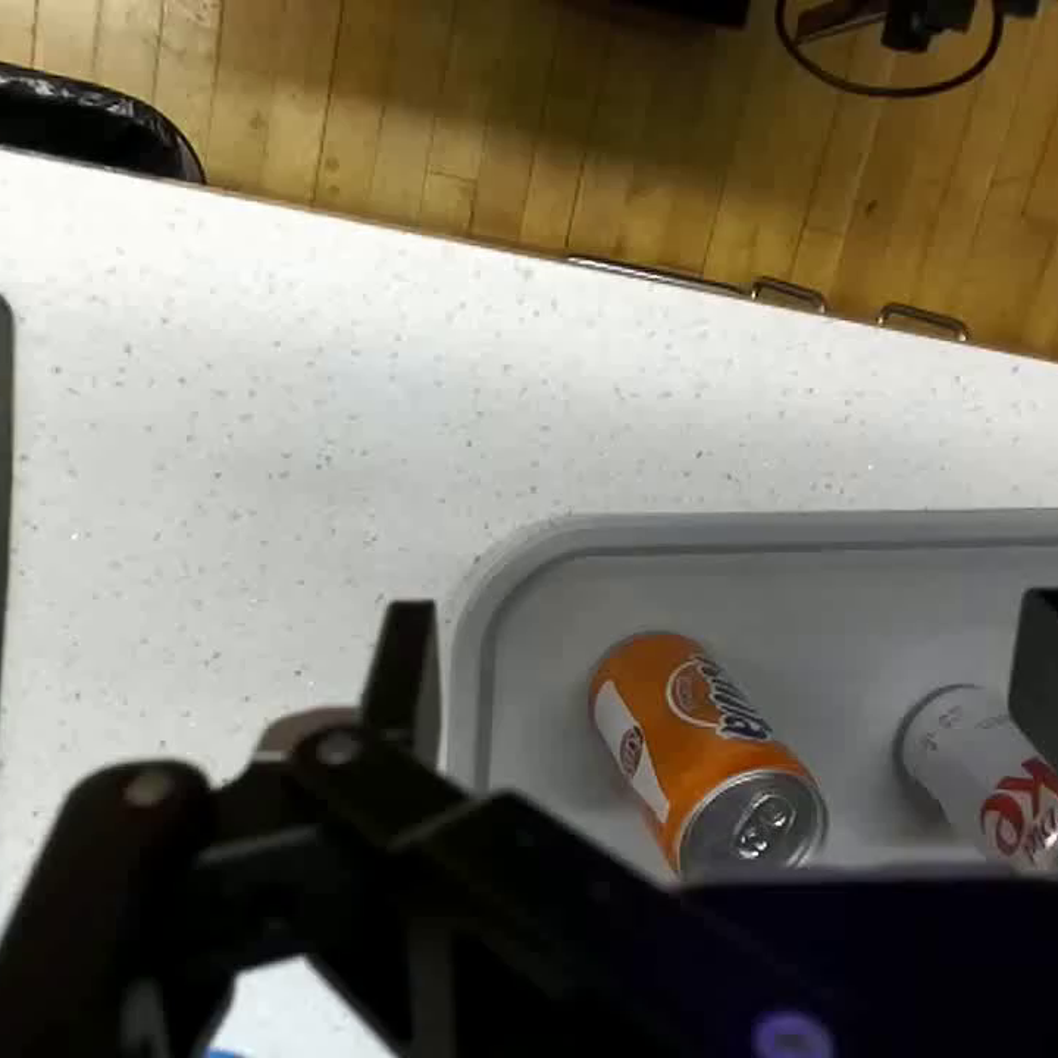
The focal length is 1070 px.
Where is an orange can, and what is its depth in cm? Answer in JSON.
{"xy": [722, 783], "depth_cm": 34.6}
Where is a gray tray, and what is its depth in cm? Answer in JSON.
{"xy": [851, 607], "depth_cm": 46.1}
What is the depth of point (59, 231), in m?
0.34
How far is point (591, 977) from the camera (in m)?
0.07
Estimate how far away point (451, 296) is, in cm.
38.0
